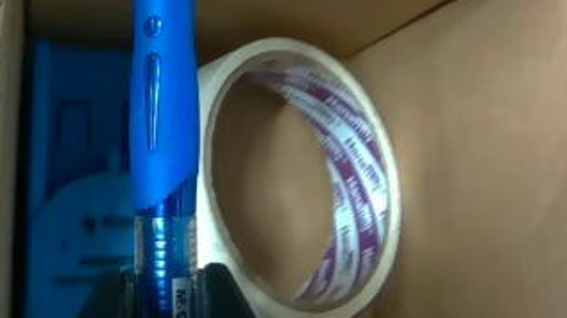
### Roughly how far is the surface at <483, 247> from the surface at <351, 9> in the actual scene? Reply in plain English.
About 0.081 m.

### Quick one: depth of the surface at <120, 90>? Reply in plain English.
About 0.190 m from the camera.

### Length of the straight line joining the surface at <122, 177> and the surface at <120, 90>? Reply in plain English.
0.033 m

### Identify the one closer to the camera: the surface at <351, 9> or the surface at <151, 88>. Reply in plain English.
The surface at <151, 88> is nearer.

### What's the as-the-crow-flies distance from the surface at <442, 297> to the surface at <151, 88>? Reply in plain English.
Around 0.141 m, point to point.

### How far is the surface at <442, 297> from where the picture was taken? Reply in plain English.
About 0.199 m from the camera.

### What's the distance from my viewpoint to the surface at <516, 272>? Reply in plain English.
I'd say 0.176 m.

### From where this photo was taken, how far away is the surface at <122, 177>? Reply in plain English.
Roughly 0.175 m.

